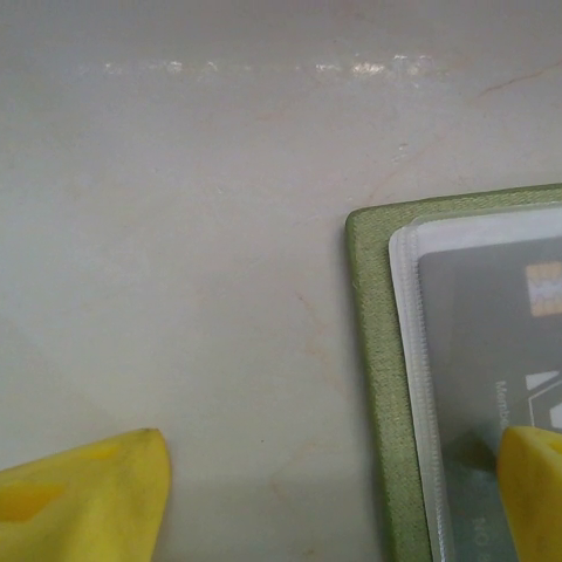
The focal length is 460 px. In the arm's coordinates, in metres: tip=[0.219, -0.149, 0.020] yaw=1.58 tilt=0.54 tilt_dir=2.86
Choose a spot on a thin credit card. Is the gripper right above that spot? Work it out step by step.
Thin credit card: pixel (547, 328)
Where the gripper would land: (329, 446)
Offset right in the picture: about 0.048 m
Offset up in the picture: about 0.025 m
Picture right, in the arm's axes = (cos(yaw), sin(yaw)) = (cos(1.58), sin(1.58)) = (-0.009, 1.000)
Picture up, in the arm's axes = (-sin(yaw), cos(yaw)) = (-1.000, -0.009)
Move = offset right * picture right + offset up * picture up = 0.048 * (-0.009, 1.000) + 0.025 * (-1.000, -0.009) = (-0.025, 0.048) m
Target = tip + move = (0.219, -0.149) + (-0.025, 0.048) = (0.194, -0.101) m
Distance to move = sqrt((-0.025)^2 + 0.048^2) = 0.054 m
Lined up (within 0.02 m)? 0.054 >= 0.02, so no
